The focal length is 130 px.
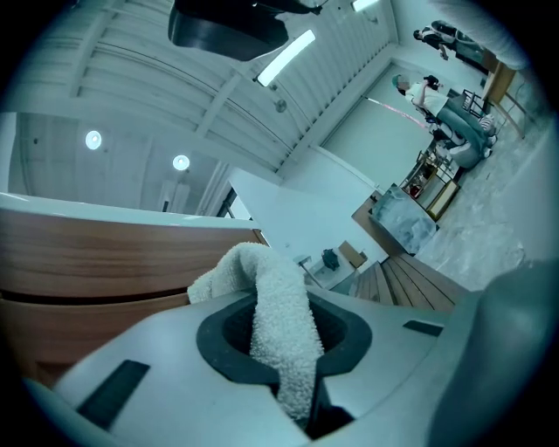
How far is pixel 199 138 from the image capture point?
5.118 feet

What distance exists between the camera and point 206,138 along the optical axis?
179.7 centimetres

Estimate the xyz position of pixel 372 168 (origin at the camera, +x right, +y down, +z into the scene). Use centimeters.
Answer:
(185.4, -106.3, 215.0)

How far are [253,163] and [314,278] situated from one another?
2428 mm

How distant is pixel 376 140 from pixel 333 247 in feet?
7.925

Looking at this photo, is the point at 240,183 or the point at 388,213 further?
the point at 240,183

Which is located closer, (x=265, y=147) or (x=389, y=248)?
(x=389, y=248)

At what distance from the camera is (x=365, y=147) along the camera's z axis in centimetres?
222.5

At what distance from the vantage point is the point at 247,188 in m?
4.127

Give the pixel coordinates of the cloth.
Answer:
(282, 306)

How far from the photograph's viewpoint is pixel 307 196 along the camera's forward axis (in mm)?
2841

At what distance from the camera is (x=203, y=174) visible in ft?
15.428

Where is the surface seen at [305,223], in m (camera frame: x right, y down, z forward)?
(0.601, -0.001, 2.838)

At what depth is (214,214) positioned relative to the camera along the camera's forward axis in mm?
5783

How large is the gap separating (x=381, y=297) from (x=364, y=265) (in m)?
1.396

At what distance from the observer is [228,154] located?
2.027m

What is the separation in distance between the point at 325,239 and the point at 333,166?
1.528 m

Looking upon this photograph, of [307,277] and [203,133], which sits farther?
[307,277]
